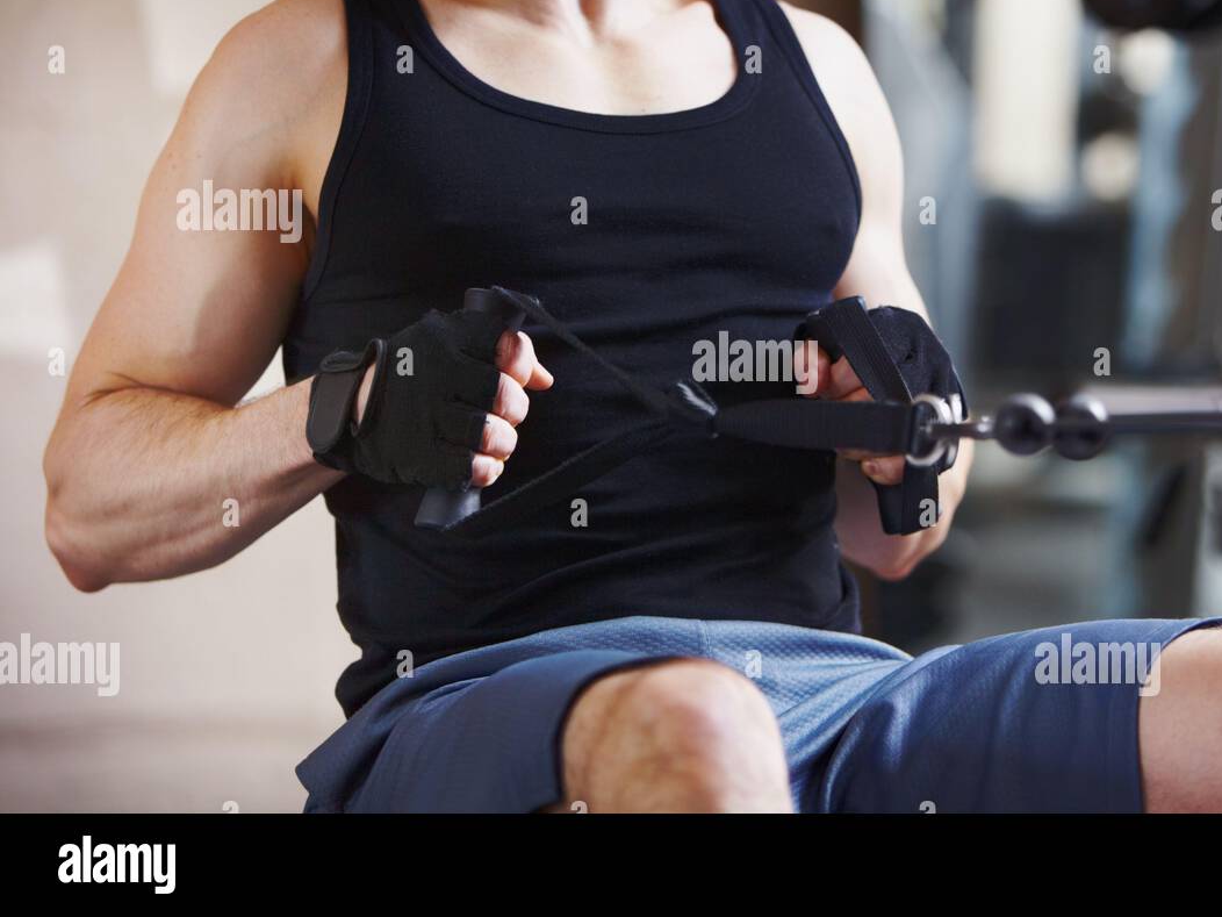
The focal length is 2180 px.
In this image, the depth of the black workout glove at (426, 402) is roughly 1.2 m.
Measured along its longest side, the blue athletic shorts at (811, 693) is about 0.5 m.
